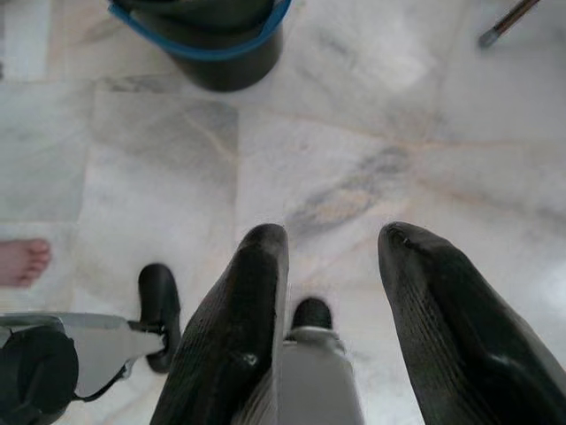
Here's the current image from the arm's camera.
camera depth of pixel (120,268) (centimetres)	71
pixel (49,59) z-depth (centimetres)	82
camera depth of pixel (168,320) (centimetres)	63
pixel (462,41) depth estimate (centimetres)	72
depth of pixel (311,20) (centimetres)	75
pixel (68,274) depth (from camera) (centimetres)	72
